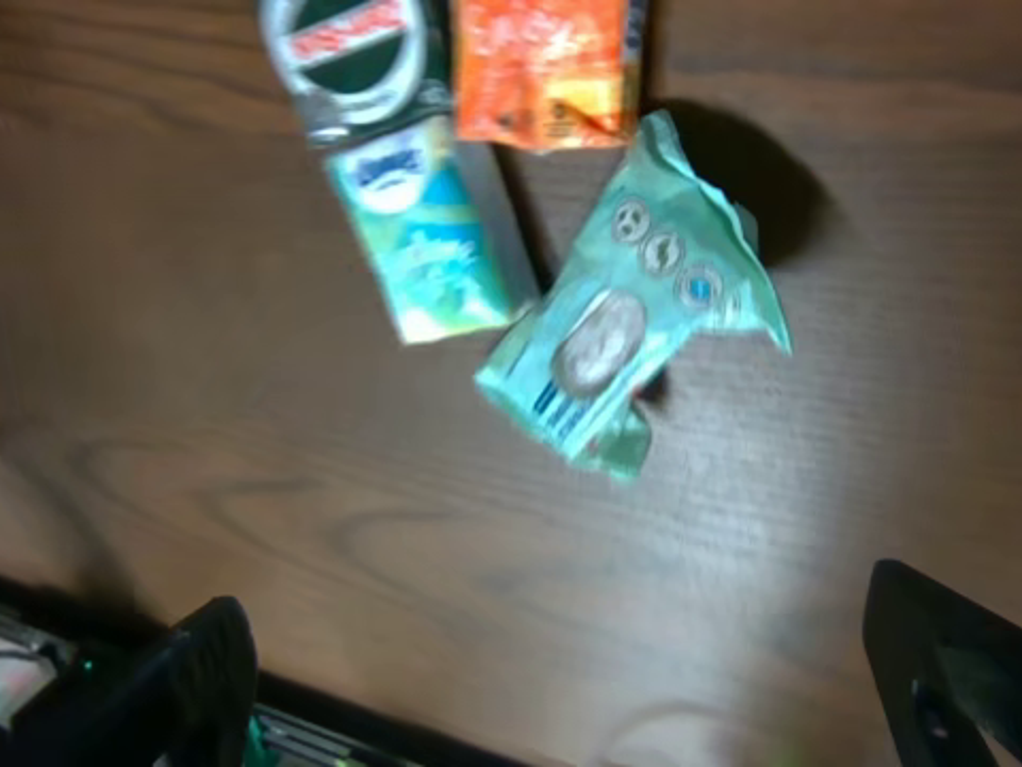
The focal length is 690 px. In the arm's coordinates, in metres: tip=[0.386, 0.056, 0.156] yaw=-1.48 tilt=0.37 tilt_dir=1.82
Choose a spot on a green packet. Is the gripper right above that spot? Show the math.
Green packet: pixel (663, 280)
Going straight down, the gripper lands at: (700, 307)
Gap right in the picture ≈ -0.012 m
Gap up in the picture ≈ 0.006 m
Picture right, in the arm's axes = (cos(yaw), sin(yaw)) = (cos(-1.48), sin(-1.48)) = (0.091, -0.996)
Picture up, in the arm's axes = (-sin(yaw), cos(yaw)) = (0.996, 0.091)
Move = gap right × picture right + gap up × picture up = -0.012 × (0.091, -0.996) + 0.006 × (0.996, 0.091) = (0.005, 0.012) m
Target = tip + move = (0.386, 0.056) + (0.005, 0.012) = (0.391, 0.068) m
Distance to move = √(0.005² + 0.012²) = 0.013 m
Lined up (within 0.02 m)? 0.013 < 0.02, so yes
